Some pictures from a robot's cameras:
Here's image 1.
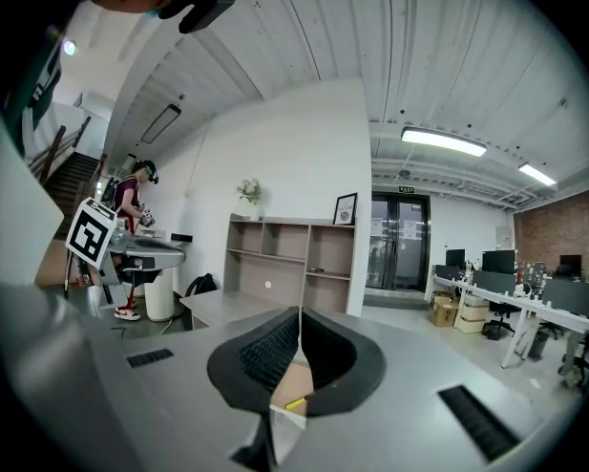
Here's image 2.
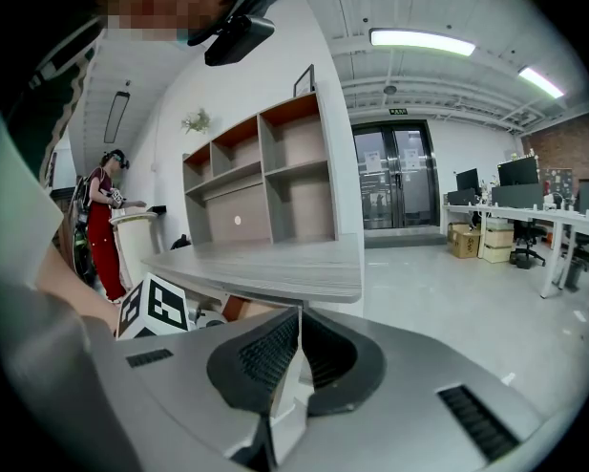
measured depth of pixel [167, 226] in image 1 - 1.70 meters
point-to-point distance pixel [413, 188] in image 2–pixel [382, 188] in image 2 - 0.70 meters
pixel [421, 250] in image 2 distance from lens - 2.12 meters
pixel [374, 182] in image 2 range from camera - 2.76 meters
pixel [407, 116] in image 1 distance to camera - 1.26 meters
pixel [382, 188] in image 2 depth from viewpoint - 2.73 meters
